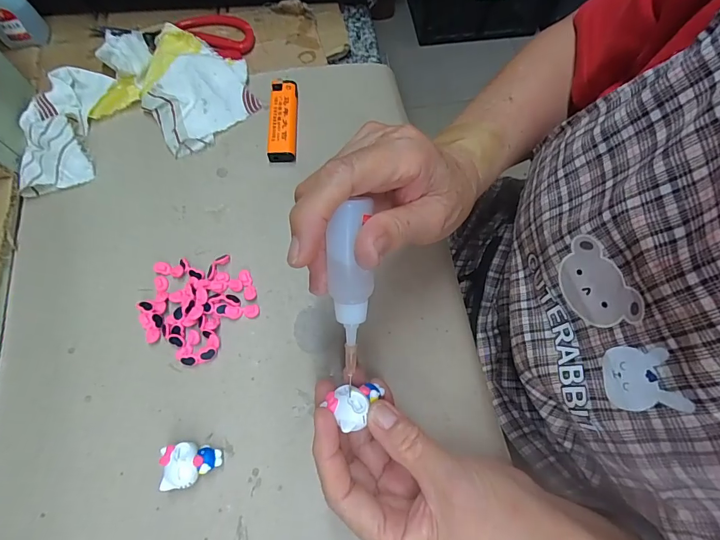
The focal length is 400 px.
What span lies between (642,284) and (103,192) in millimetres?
388

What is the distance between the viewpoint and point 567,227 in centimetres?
22.7

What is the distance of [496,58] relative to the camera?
1589mm

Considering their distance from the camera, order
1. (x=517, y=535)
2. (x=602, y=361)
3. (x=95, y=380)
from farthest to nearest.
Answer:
1. (x=95, y=380)
2. (x=602, y=361)
3. (x=517, y=535)

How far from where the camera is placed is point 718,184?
0.16m

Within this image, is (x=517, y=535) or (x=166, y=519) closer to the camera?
(x=517, y=535)

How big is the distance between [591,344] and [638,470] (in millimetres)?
63

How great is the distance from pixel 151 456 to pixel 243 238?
0.17m

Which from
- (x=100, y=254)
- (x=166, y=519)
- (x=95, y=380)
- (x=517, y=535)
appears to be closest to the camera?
(x=517, y=535)

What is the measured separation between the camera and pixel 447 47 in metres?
1.54

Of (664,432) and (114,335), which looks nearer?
(664,432)

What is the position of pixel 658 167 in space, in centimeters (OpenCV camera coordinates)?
(14.0, -4.8, 18.7)

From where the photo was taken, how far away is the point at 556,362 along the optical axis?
23.5cm

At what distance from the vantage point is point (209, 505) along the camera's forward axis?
250mm

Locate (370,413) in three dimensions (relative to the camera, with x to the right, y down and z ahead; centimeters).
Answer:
(0.6, 7.7, 21.3)

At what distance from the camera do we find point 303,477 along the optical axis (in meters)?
0.26

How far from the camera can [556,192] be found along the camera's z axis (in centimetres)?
24.3

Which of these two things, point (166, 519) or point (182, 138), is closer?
point (166, 519)

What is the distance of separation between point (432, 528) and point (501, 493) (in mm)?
37

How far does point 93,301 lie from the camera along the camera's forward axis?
0.983 feet

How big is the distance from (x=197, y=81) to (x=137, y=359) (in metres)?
0.24

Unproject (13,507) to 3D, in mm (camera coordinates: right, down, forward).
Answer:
(-219, 150, 251)

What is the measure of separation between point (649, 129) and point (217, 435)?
309 millimetres
